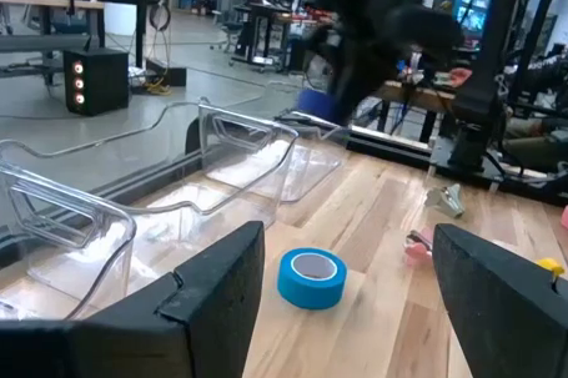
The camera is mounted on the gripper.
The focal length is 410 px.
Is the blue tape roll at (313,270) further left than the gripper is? Yes.
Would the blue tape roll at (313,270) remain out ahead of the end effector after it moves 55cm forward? No.
